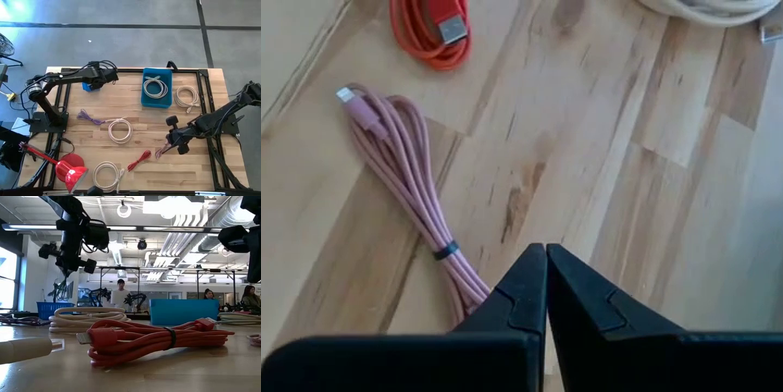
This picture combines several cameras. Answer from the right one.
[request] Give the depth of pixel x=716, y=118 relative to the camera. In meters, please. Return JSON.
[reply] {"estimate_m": 0.241}
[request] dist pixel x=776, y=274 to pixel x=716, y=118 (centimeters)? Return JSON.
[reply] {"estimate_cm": 11.3}
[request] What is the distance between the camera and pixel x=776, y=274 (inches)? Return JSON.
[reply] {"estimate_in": 9.3}
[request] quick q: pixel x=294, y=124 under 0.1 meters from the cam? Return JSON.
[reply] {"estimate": false}
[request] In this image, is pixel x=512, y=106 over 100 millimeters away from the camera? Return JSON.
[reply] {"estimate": true}
